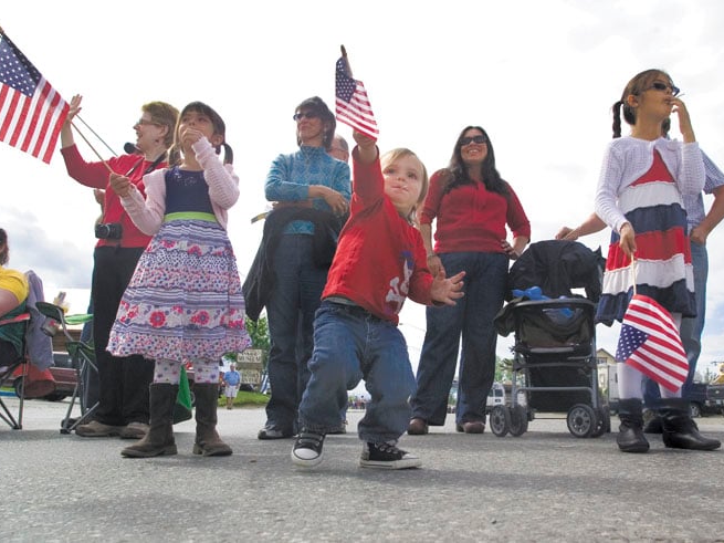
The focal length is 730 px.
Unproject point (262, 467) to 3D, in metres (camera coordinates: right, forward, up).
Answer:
(-0.40, 2.89, -0.78)

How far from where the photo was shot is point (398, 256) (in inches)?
125

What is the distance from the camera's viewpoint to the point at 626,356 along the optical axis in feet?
11.5

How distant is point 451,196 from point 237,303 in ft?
7.39

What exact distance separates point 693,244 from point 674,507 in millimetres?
2891

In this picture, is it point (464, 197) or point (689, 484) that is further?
point (464, 197)

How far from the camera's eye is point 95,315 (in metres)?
4.47

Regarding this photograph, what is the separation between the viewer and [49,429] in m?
5.73

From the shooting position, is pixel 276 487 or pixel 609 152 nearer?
pixel 276 487

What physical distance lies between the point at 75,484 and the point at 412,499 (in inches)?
45.2

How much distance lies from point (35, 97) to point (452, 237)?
2.86 m

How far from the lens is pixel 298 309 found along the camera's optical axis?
15.1 ft

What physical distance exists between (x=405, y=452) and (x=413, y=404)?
2.24m

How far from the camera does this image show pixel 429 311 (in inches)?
212

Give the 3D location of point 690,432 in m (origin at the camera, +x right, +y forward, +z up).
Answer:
(1.64, 3.66, -0.81)

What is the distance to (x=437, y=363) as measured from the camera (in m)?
5.19

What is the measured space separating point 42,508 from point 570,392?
14.8 feet

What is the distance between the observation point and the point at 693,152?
379cm

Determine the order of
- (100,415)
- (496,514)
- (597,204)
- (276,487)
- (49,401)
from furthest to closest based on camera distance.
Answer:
(49,401) → (100,415) → (597,204) → (276,487) → (496,514)

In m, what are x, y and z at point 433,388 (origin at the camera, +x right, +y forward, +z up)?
(0.51, 5.18, -0.83)

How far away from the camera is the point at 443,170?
5413 millimetres

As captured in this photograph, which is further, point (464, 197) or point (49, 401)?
point (49, 401)

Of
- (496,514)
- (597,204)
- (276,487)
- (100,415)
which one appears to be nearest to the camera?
(496,514)
